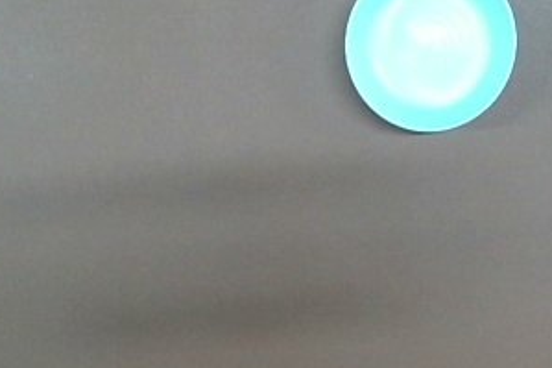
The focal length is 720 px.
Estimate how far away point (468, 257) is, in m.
0.583
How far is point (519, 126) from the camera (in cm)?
55.2
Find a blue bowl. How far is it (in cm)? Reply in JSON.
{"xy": [429, 32], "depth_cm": 53.5}
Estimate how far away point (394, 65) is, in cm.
54.4
